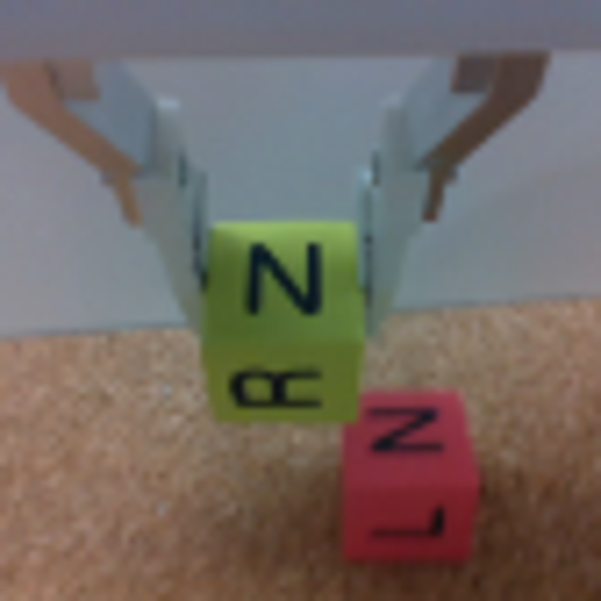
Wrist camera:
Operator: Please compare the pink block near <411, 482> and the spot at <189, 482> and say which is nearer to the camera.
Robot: the pink block near <411, 482>
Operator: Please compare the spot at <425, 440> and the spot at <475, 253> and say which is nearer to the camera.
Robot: the spot at <425, 440>
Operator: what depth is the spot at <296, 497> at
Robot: 8.6 in
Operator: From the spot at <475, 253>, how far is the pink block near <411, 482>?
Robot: 4.8 in
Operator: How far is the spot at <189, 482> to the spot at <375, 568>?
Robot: 2.4 in
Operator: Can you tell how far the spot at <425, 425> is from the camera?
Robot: 7.7 in
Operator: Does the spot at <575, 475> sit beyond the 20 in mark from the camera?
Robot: no
